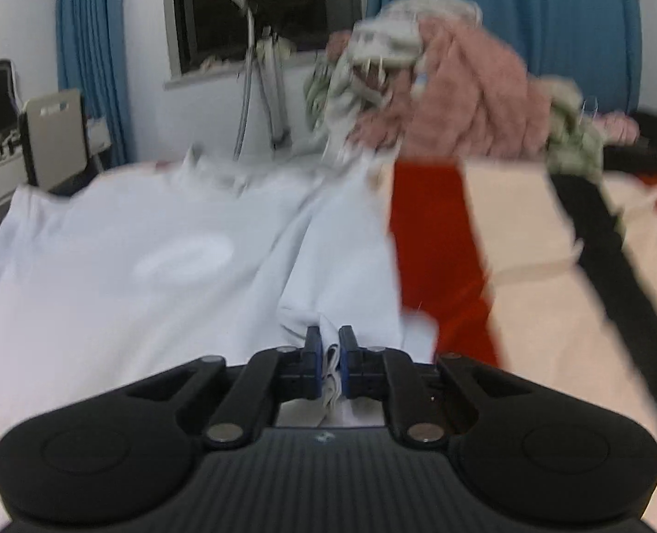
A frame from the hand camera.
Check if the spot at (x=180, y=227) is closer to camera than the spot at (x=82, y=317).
No
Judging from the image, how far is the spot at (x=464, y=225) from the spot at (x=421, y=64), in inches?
29.7 in
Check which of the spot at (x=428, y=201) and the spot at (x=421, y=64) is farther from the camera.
The spot at (x=421, y=64)
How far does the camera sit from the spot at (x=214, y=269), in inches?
10.4 in
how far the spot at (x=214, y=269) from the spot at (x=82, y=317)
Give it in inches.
4.8 in
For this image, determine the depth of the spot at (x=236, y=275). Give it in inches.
10.0 in
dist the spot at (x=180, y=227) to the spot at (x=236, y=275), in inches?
4.9 in
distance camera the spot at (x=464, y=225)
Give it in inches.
12.6 in
